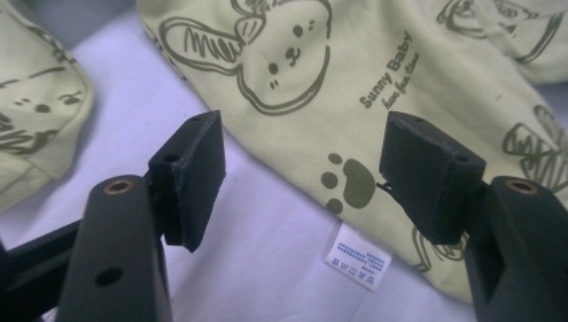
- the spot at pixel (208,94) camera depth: 14.3 centimetres
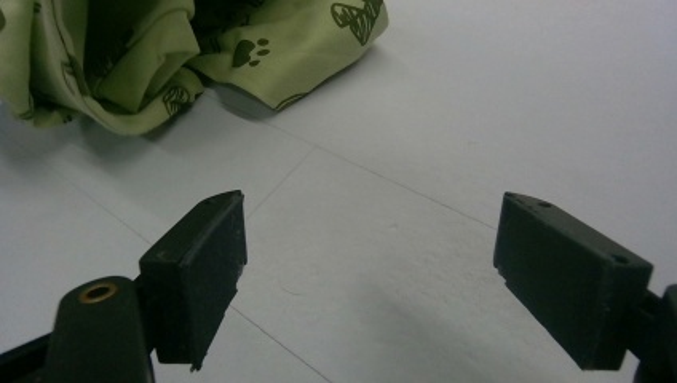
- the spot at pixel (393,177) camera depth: 17.9 centimetres
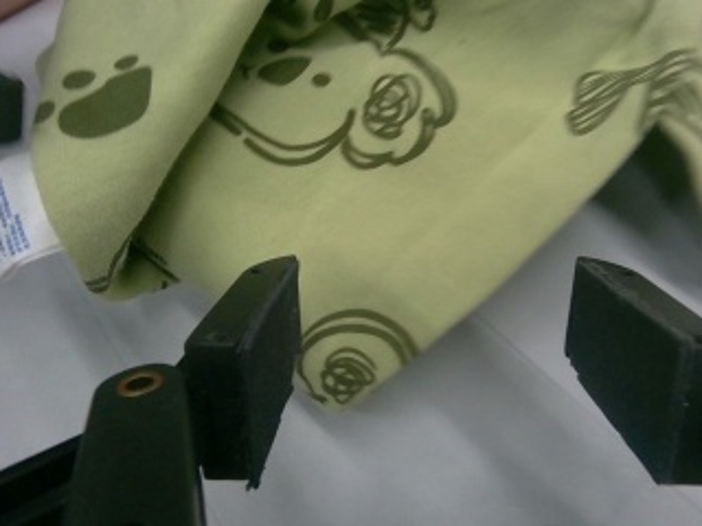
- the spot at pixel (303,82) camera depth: 14.5 centimetres
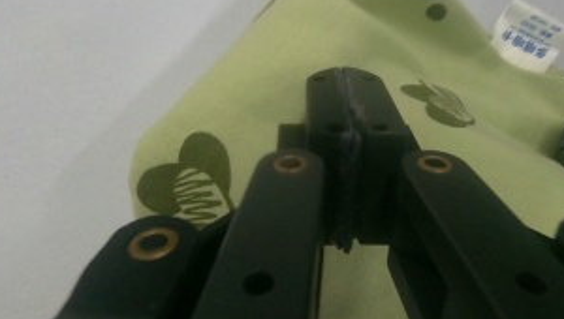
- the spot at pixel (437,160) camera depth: 7.9 centimetres
